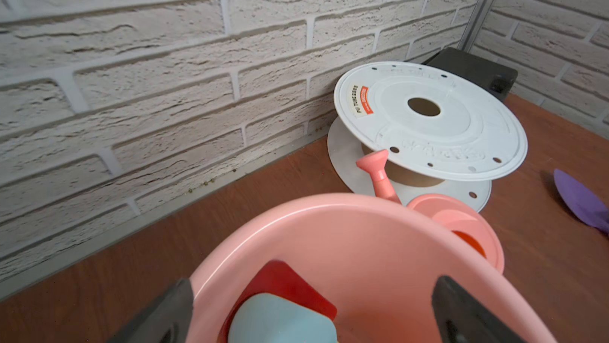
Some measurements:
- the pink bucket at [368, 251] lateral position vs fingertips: 4.3 cm right.
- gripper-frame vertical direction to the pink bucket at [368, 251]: Down.
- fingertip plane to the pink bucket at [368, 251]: 8.2 cm.
